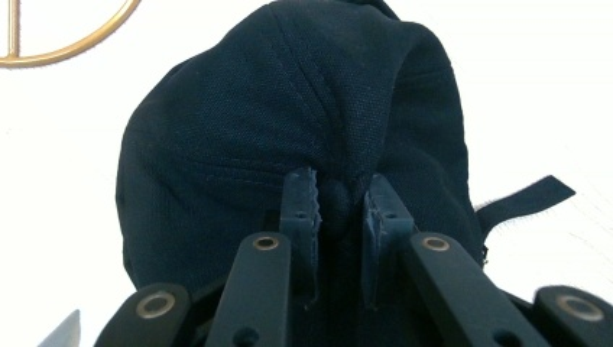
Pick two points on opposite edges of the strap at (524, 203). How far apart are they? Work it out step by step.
Actual size ≈ 1.6 cm
Edge pixels: (518, 191), (529, 214)
Size in pixels = √((529 - 518)² + (214 - 191)²) = 25 px
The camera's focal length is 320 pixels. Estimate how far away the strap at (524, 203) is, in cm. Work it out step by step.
Distance = focal length · actual size / size in pixels = 320 · 1.6 / 25 = 20.5 cm
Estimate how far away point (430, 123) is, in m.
0.15
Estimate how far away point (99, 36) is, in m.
0.18
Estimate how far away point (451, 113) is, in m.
0.16
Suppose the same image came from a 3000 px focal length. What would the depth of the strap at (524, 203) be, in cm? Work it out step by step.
Distance = focal length · actual size / size in pixels = 3000 · 1.6 / 25 = 192.0 cm
